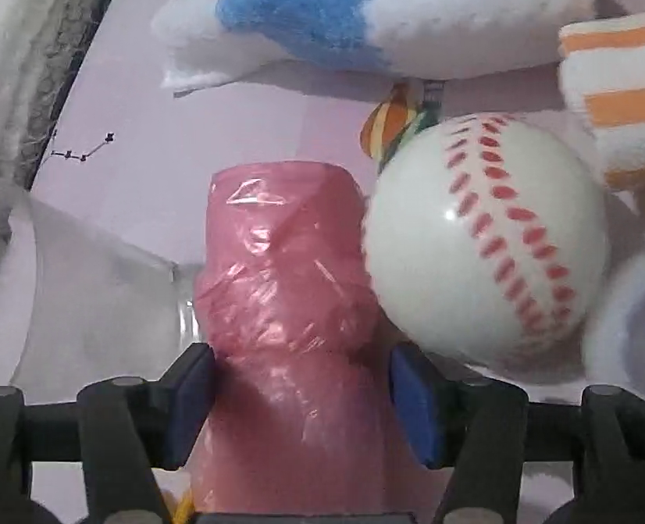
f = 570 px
The Euclidean distance from the baseball seen at (487,237) to the pink plastic bag roll seen at (284,276) measures five centimetres.
The distance separating the spot at (604,45) and the spot at (428,111) is roughly eight centimetres.
The Euclidean distance from the spot at (327,459) to the spot at (219,127) measures fifteen centimetres.
The camera's distance to the spot at (306,393) comes out to twelve centimetres.
Weighing the baseball seen at (487,237) against the pink plastic bag roll seen at (284,276) for camera distance, the nearer is the baseball.
In this image, the depth of the spot at (219,127) is roughly twenty-three centimetres.
